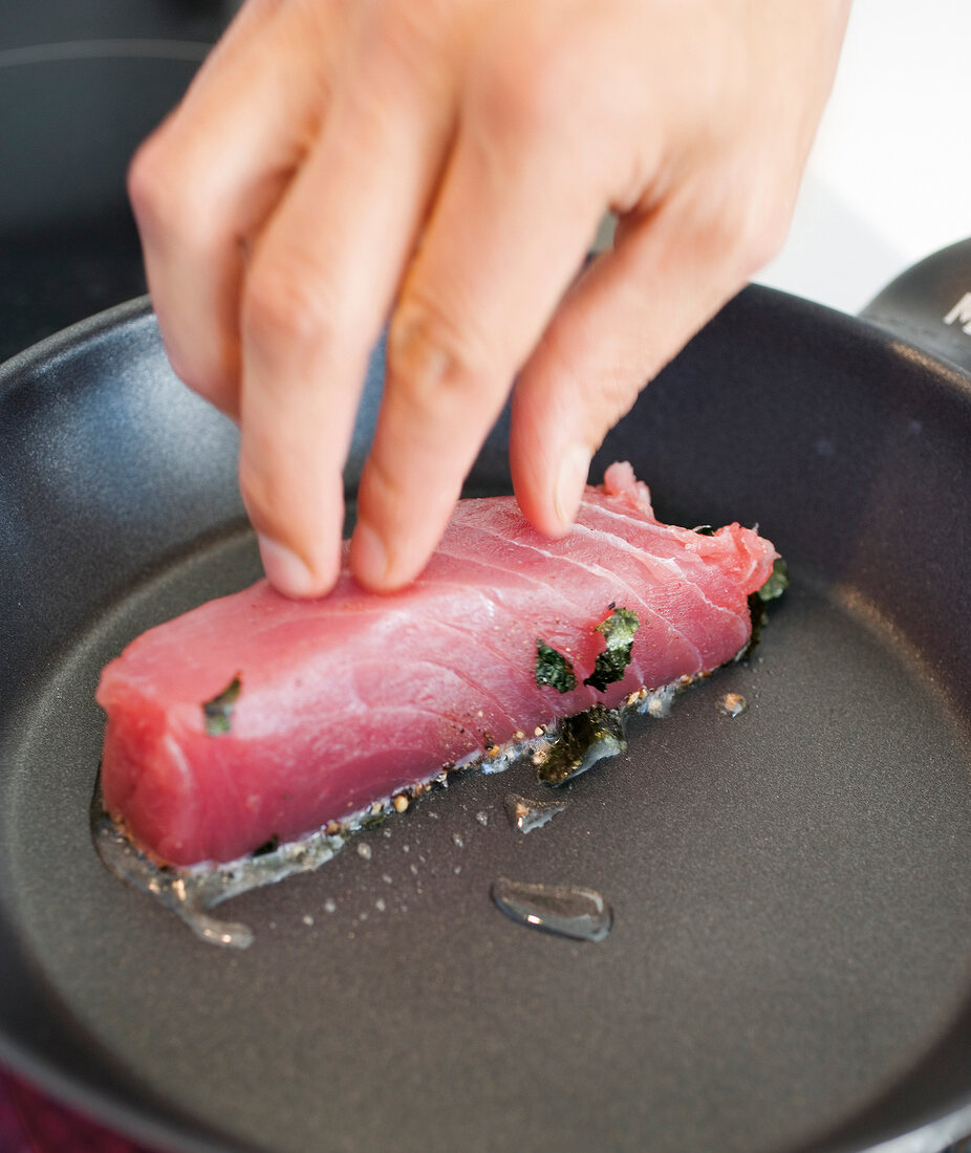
The distance of the raw tuna fillet at x=403, y=668 from the oil droplet at x=555, y=909 is about 50 millimetres.
At full length, the raw tuna fillet measures close to 126 millimetres.
At full length, the oil droplet at x=555, y=909 measures close to 22 millimetres.
